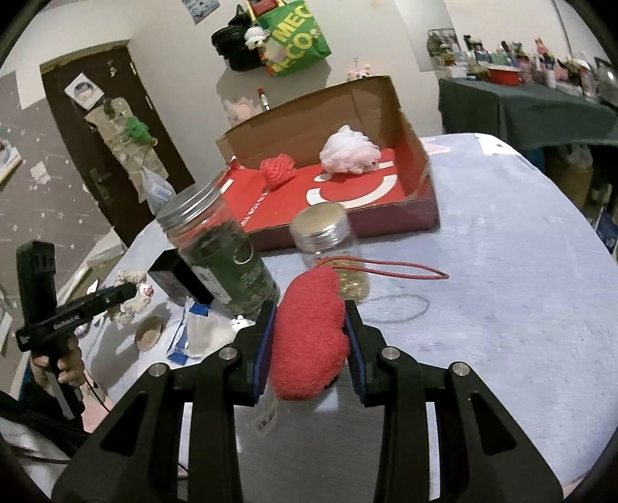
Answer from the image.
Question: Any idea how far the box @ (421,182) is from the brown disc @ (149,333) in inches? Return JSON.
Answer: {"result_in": 13.9}

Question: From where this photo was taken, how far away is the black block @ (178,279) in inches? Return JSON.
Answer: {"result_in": 8.8}

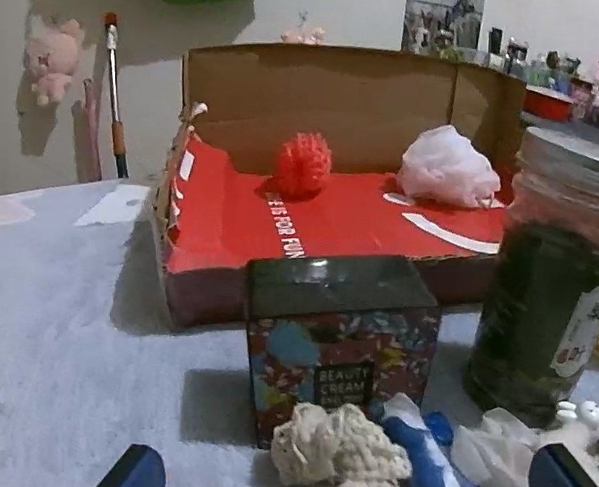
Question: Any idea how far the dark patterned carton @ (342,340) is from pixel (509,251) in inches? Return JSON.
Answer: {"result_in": 3.2}

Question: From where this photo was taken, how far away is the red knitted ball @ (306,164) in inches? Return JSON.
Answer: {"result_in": 14.9}

